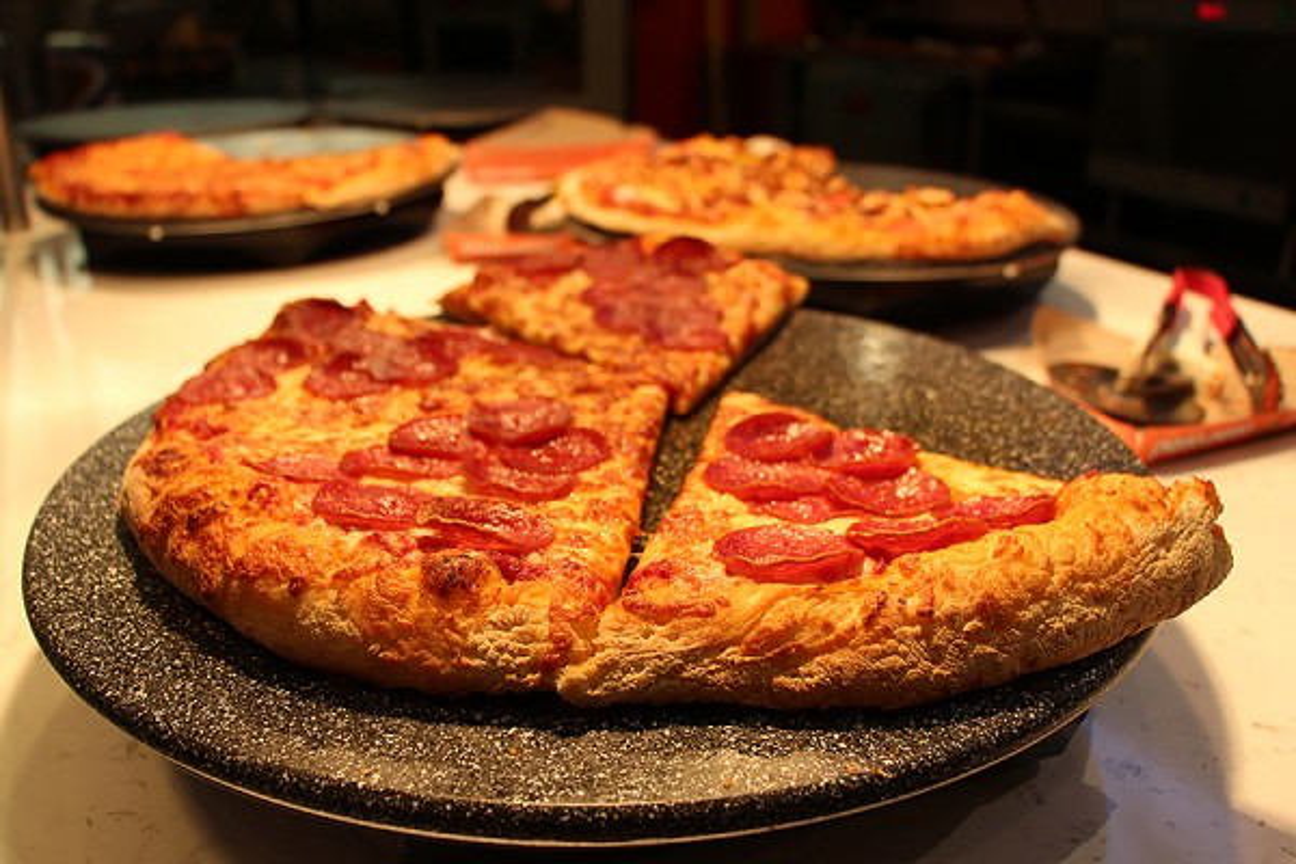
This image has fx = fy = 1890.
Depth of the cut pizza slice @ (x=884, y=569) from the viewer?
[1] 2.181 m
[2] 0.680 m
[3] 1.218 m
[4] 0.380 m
2
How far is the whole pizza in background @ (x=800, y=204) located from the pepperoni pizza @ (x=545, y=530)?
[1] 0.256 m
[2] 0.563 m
2
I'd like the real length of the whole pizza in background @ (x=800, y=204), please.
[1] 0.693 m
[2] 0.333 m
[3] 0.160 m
2
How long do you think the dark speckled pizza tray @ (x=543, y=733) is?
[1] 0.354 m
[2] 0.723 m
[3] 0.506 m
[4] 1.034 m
1
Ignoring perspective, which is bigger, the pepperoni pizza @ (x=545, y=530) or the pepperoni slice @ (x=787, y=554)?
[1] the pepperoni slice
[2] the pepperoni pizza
2
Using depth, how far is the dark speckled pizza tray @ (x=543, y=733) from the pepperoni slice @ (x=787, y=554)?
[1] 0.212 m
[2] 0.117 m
2
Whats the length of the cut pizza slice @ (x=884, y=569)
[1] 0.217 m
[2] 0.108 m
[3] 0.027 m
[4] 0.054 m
1
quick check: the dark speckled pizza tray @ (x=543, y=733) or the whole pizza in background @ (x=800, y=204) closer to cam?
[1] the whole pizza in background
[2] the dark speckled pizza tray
2
